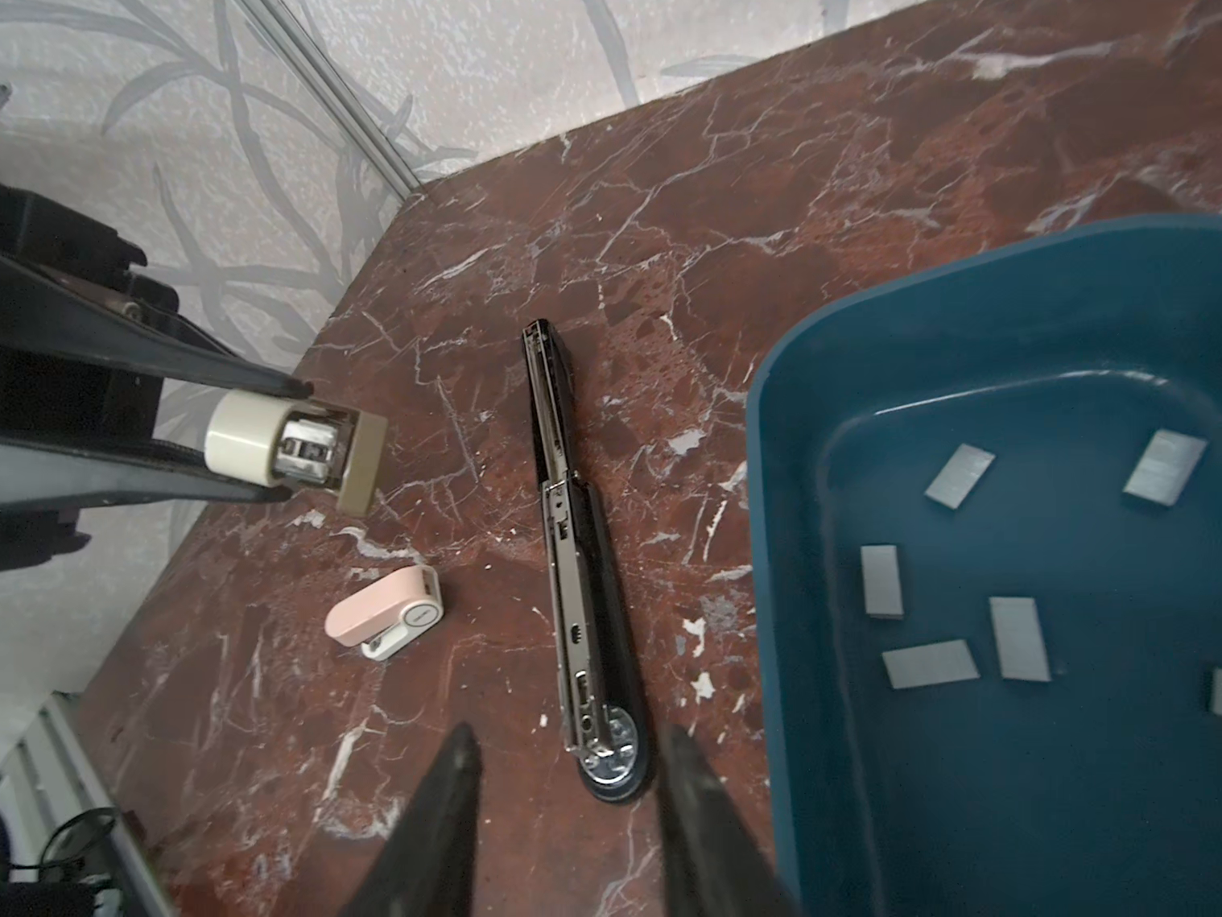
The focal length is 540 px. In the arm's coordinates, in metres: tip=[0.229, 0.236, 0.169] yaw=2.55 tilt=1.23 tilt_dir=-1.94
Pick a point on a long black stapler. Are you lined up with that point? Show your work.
Long black stapler: at (581, 553)
Spot straight below the gripper: (783, 839)
Offset right in the picture: about -0.064 m
Offset up in the picture: about 0.116 m
Picture right, in the arm's axes = (cos(yaw), sin(yaw)) = (cos(2.55), sin(2.55)) = (-0.830, 0.558)
Picture up, in the arm's axes = (-sin(yaw), cos(yaw)) = (-0.558, -0.830)
Move = offset right * picture right + offset up * picture up = -0.064 * (-0.830, 0.558) + 0.116 * (-0.558, -0.830) = (-0.012, -0.132) m
Goal = tip + move = (0.229, 0.236) + (-0.012, -0.132) = (0.217, 0.104) m
Distance to move = sqrt((-0.012)^2 + (-0.132)^2) = 0.133 m
Lined up (within 0.02 m)? 0.133 >= 0.02, so no
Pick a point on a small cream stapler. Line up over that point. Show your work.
Small cream stapler: at (289, 452)
Spot straight below the gripper: (783, 839)
Offset right in the picture: about -0.060 m
Offset up in the picture: about 0.066 m
Picture right, in the arm's axes = (cos(yaw), sin(yaw)) = (cos(2.55), sin(2.55)) = (-0.830, 0.558)
Picture up, in the arm's axes = (-sin(yaw), cos(yaw)) = (-0.558, -0.830)
Move = offset right * picture right + offset up * picture up = -0.060 * (-0.830, 0.558) + 0.066 * (-0.558, -0.830) = (0.013, -0.088) m
Goal = tip + move = (0.229, 0.236) + (0.013, -0.088) = (0.242, 0.148) m
Distance to move = sqrt(0.013^2 + (-0.088)^2) = 0.089 m
Lined up before moving (within 0.02 m)? 0.089 >= 0.02, so no
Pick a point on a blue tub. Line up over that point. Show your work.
Blue tub: at (778, 495)
Spot straight below the gripper: (783, 839)
Offset right in the picture: about 0.038 m
Offset up in the picture: about 0.100 m
Picture right, in the arm's axes = (cos(yaw), sin(yaw)) = (cos(2.55), sin(2.55)) = (-0.830, 0.558)
Picture up, in the arm's axes = (-sin(yaw), cos(yaw)) = (-0.558, -0.830)
Move = offset right * picture right + offset up * picture up = 0.038 * (-0.830, 0.558) + 0.100 * (-0.558, -0.830) = (-0.087, -0.062) m
Goal = tip + move = (0.229, 0.236) + (-0.087, -0.062) = (0.142, 0.174) m
Distance to move = sqrt((-0.087)^2 + (-0.062)^2) = 0.107 m
Lined up before moving (within 0.02 m)? 0.107 >= 0.02, so no
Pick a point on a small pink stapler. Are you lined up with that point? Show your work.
Small pink stapler: at (384, 612)
Spot straight below the gripper: (783, 839)
Offset right in the picture: about -0.194 m
Offset up in the picture: about 0.113 m
Picture right, in the arm's axes = (cos(yaw), sin(yaw)) = (cos(2.55), sin(2.55)) = (-0.830, 0.558)
Picture up, in the arm's axes = (-sin(yaw), cos(yaw)) = (-0.558, -0.830)
Move = offset right * picture right + offset up * picture up = -0.194 * (-0.830, 0.558) + 0.113 * (-0.558, -0.830) = (0.098, -0.202) m
Goal = tip + move = (0.229, 0.236) + (0.098, -0.202) = (0.327, 0.034) m
Distance to move = sqrt(0.098^2 + (-0.202)^2) = 0.225 m
Lined up (within 0.02 m)? 0.225 >= 0.02, so no
